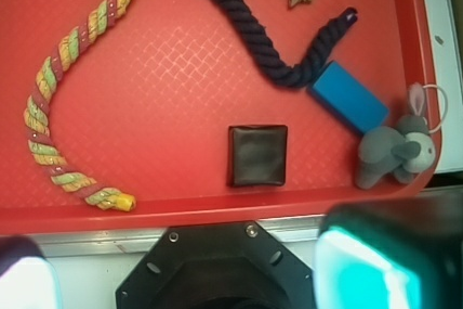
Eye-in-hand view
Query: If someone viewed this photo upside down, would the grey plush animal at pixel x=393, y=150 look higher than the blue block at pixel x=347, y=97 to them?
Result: Yes
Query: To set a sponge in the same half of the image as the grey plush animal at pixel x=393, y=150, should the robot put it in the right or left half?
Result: Right
